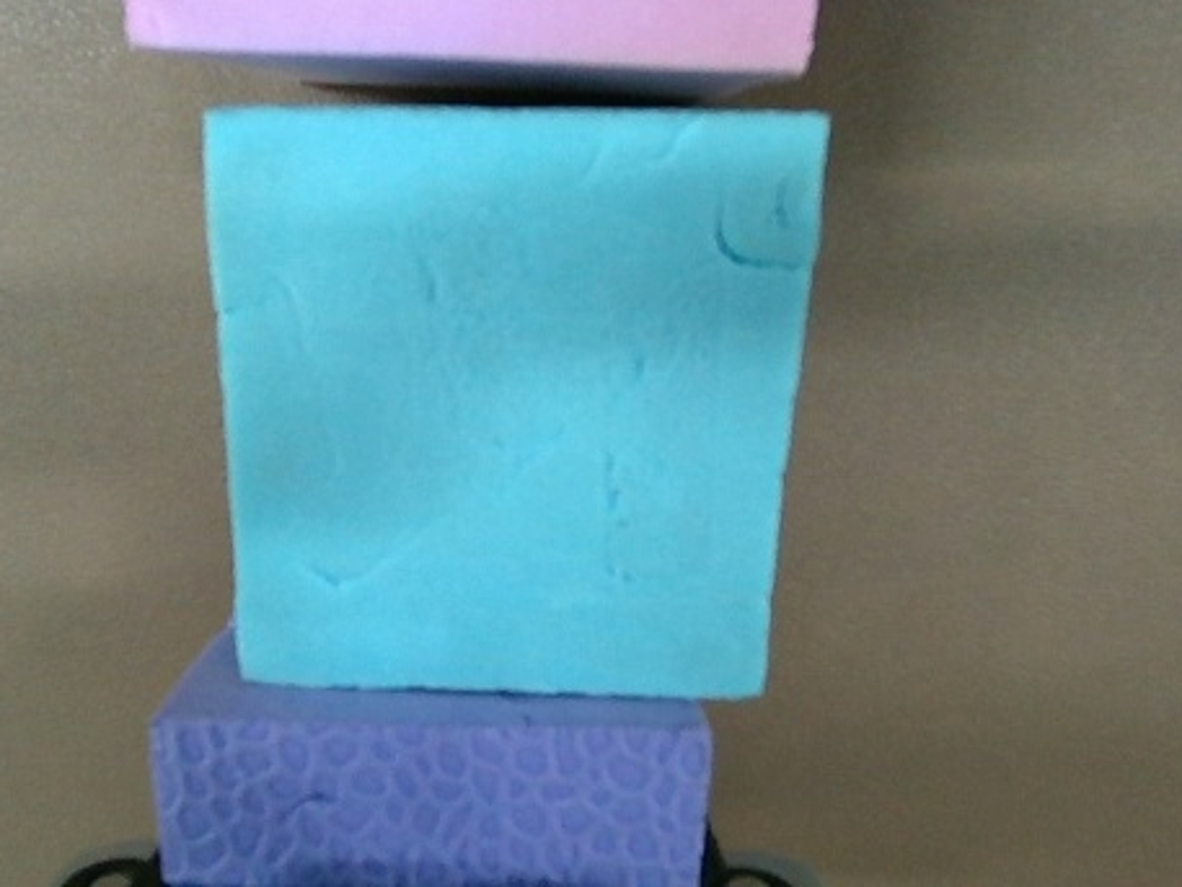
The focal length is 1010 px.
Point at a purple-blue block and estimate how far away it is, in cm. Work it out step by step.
Location: (404, 872)
Edge pixels: (162, 837), (696, 881)
Size in pixels = sqrt((696 - 162)^2 + (881 - 837)^2) = 536 px
Real size: about 5.9 cm
Depth = focal length * real size / size in pixels = 1010 * 5.9 / 536 = 11.1 cm
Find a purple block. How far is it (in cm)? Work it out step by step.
Location: (301, 790)
Edge pixels: (153, 753), (703, 812)
Size in pixels = sqrt((703 - 153)^2 + (812 - 753)^2) = 553 px
Real size: about 5.9 cm
Depth = focal length * real size / size in pixels = 1010 * 5.9 / 553 = 10.8 cm
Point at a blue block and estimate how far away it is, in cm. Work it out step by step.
Location: (515, 329)
Edge pixels: (510, 689), (517, 112)
Size in pixels = sqrt((517 - 510)^2 + (689 - 112)^2) = 577 px
Real size: about 6.0 cm
Depth = focal length * real size / size in pixels = 1010 * 6.0 / 577 = 10.5 cm
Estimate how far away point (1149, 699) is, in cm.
17.4
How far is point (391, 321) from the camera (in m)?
0.098
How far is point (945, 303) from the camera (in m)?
0.154
